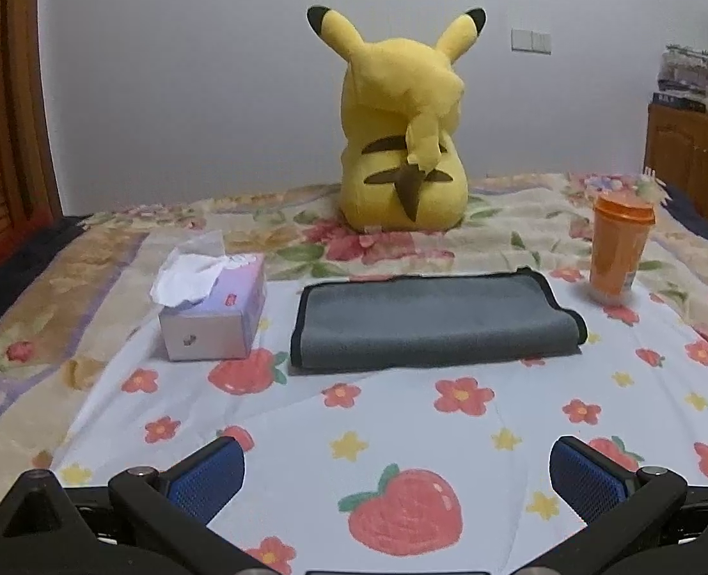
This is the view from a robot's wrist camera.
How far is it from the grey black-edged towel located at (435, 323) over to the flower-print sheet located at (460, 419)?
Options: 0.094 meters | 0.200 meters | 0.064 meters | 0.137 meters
0.137 meters
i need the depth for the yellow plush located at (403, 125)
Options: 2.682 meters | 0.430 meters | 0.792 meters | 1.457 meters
0.792 meters
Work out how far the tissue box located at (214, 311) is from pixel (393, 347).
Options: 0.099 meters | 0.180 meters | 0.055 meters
0.180 meters
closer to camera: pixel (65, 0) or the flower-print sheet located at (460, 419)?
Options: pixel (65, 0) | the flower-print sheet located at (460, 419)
the flower-print sheet located at (460, 419)
